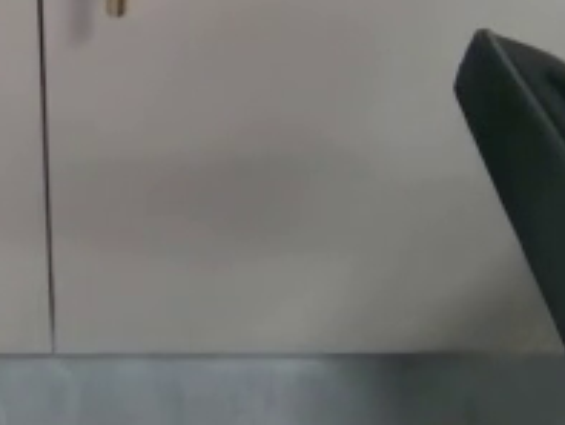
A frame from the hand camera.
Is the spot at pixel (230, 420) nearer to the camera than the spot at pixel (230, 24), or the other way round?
The spot at pixel (230, 24) is the nearer one.
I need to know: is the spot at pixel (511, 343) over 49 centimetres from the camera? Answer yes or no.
Yes
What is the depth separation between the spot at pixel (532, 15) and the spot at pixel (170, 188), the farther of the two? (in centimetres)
The spot at pixel (170, 188) sits 8.8 centimetres further back.
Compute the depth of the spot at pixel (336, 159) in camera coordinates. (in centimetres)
62.8 centimetres, roughly.
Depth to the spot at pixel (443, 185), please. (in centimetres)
I'd estimate 65.8 centimetres.
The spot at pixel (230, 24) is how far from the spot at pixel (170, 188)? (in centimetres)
They're about 15.4 centimetres apart.
